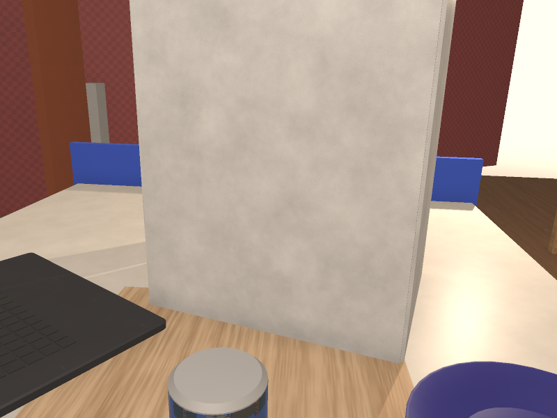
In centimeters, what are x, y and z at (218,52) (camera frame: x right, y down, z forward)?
(-6.5, -17.0, 49.3)

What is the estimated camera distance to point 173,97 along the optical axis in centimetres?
52.8

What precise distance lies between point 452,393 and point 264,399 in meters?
0.247

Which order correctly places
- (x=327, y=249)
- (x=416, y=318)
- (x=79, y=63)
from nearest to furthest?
(x=327, y=249), (x=416, y=318), (x=79, y=63)

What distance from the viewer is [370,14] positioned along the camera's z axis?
1.402ft

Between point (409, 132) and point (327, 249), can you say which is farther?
point (327, 249)

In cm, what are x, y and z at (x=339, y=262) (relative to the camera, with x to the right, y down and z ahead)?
(6.8, 6.0, 50.7)

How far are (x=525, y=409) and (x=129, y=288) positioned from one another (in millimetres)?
522

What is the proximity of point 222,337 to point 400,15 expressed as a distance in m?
0.406

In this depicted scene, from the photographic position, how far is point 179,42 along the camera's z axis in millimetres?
507

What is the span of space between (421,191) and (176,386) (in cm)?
30.0

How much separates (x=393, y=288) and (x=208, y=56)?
0.324m

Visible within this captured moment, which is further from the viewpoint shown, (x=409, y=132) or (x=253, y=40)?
(x=253, y=40)

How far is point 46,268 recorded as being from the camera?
0.703m

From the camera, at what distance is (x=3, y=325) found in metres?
0.547

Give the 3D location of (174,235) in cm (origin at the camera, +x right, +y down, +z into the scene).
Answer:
(-13.4, 3.4, 58.1)

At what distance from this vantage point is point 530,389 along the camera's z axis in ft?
1.499

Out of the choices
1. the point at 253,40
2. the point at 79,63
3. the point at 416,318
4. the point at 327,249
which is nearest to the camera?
the point at 253,40

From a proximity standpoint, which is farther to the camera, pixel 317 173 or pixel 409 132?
pixel 317 173

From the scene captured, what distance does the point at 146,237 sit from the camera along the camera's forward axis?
23.58 inches

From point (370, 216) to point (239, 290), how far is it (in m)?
0.196

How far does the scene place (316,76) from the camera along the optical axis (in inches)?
18.16

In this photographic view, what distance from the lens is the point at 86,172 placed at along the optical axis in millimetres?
1253
